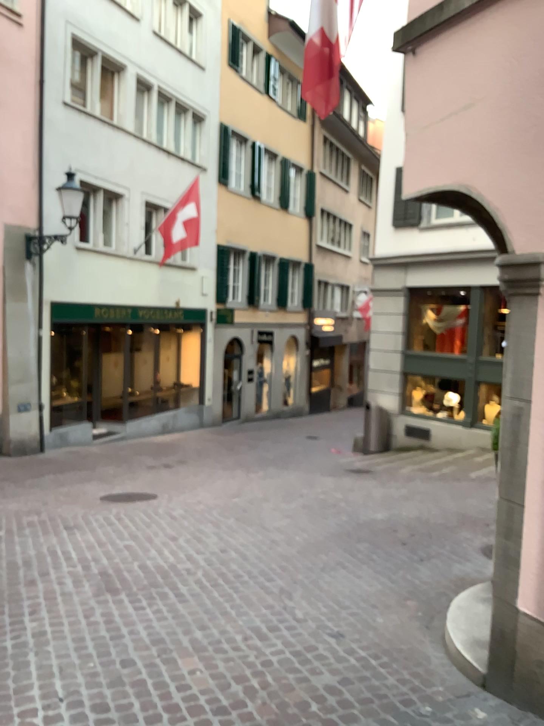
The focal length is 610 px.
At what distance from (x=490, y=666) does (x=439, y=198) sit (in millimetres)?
2561

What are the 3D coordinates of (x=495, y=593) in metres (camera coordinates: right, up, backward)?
(1.14, -1.19, -3.15)

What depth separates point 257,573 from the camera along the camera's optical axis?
186 inches

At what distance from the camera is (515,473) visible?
3018mm

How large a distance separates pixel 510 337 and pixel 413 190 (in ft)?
3.86

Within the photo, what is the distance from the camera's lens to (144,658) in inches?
134

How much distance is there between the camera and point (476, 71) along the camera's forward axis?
3297mm

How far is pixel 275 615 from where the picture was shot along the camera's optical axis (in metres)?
4.00

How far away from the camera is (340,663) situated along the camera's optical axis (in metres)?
3.44

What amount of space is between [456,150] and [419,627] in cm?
293

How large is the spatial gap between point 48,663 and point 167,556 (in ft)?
5.58

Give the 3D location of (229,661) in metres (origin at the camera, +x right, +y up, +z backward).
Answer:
(-0.24, -1.66, -3.40)

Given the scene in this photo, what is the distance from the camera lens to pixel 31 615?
3.81 meters

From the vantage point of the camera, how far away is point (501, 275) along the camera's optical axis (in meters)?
3.02

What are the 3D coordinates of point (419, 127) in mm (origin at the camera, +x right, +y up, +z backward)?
(891, 1420, -3740)

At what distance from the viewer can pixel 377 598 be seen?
437cm

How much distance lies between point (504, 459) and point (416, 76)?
93.3 inches
